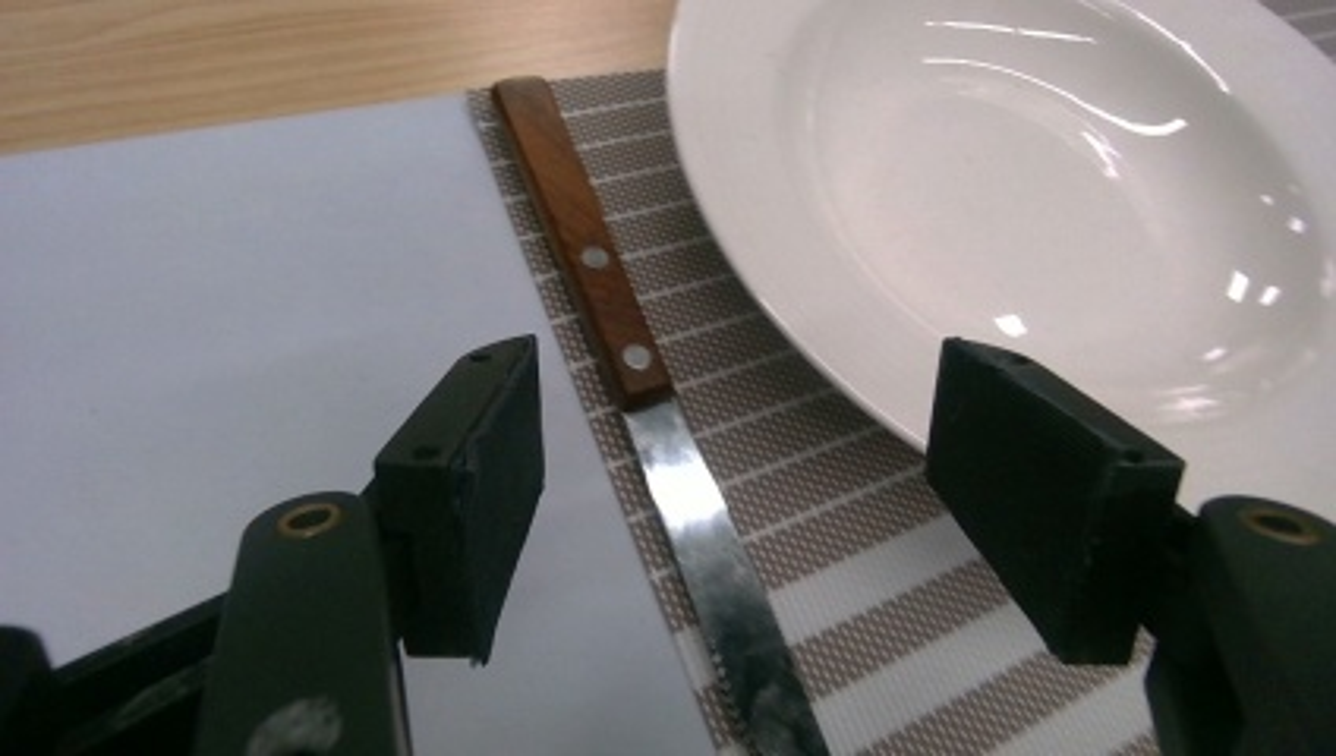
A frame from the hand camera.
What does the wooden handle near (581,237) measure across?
1.3 centimeters
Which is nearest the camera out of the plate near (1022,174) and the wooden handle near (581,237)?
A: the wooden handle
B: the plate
A: the wooden handle
